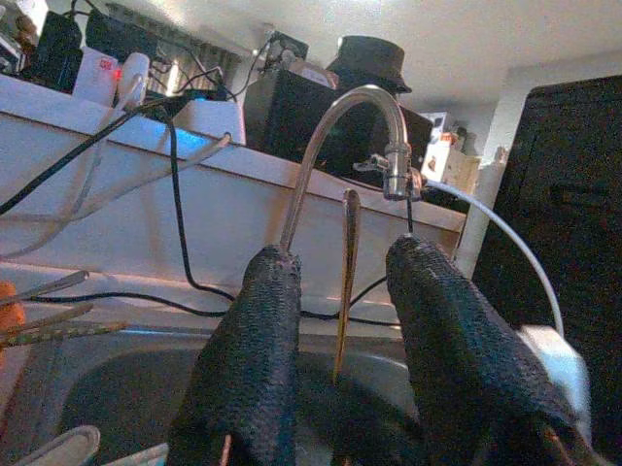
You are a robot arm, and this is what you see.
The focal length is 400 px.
Operator: What depth does the camera see point (x=421, y=273) at? Round it.
Robot: Approximately 0.08 m.
Operator: what depth is point (x=280, y=97) at
Round it.
Robot: The camera is 0.61 m from point (x=280, y=97).
Operator: Find which of point (x=83, y=377) and point (x=255, y=211) lies farther from the camera.
Robot: Point (x=255, y=211) is more distant.
Operator: What's the camera's distance to point (x=400, y=123)? Round it.
Robot: Roughly 0.38 m from the viewpoint.
Operator: Point (x=83, y=412) vs point (x=67, y=207): is the first one nearer the camera? Return a boolean.
Robot: true
Operator: How far is point (x=421, y=273) to point (x=255, y=211)? Round it.
Robot: ~0.47 m
Operator: What distance separates point (x=280, y=97) from point (x=67, y=207)? Round it.
Robot: They're about 0.34 m apart.
